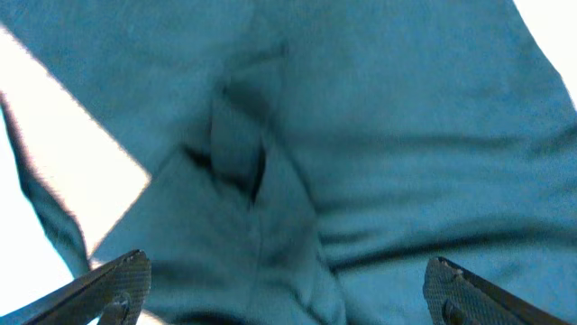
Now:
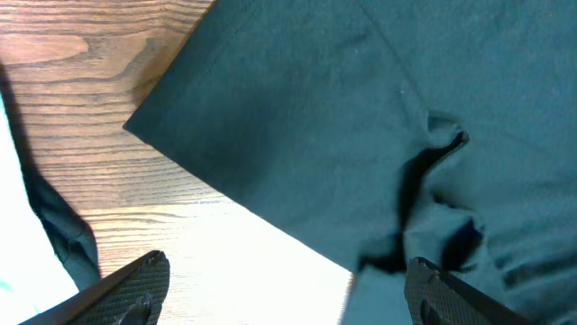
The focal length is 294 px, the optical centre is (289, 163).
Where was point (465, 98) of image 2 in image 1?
[379, 49]
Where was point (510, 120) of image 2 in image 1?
[440, 62]
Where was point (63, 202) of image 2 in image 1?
[55, 199]
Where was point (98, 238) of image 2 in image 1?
[86, 231]
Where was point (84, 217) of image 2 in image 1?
[72, 212]
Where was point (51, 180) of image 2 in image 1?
[46, 181]
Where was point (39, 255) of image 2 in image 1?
[34, 242]
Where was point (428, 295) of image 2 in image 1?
on the gripper
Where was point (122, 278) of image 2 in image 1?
on the gripper
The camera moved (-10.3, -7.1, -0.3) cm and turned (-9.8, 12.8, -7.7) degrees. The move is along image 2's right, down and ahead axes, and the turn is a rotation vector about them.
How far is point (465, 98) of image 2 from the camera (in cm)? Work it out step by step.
In image 1: (379, 49)
Lens distortion: small
Corrected for the turn = (379, 49) rotated by (9.8, -12.8, 7.7) degrees = (333, 4)
Shift in x = 333 - 465 = -132 px
Pixels from centre = 333 - 289 = 44 px
Depth = (focal length · move right - pixels from centre · move ahead) / shift = (294 · (-10.3) - 44 · (-0.3)) / (-132) = (-3028.2 - (-13.2)) / (-132) = -3015 / (-132) = 22.8 cm
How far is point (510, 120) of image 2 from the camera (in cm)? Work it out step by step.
In image 1: (440, 62)
Lens distortion: small
Corrected for the turn = (440, 62) rotated by (9.8, -12.8, 7.7) degrees = (386, 31)
Shift in x = 386 - 510 = -124 px
Pixels from centre = 386 - 289 = 97 px
Depth = (focal length · move right - pixels from centre · move ahead) / shift = (294 · (-10.3) - 97 · (-0.3)) / (-124) = (-3028.2 - (-29.1)) / (-124) = -2999.1 / (-124) = 24.2 cm
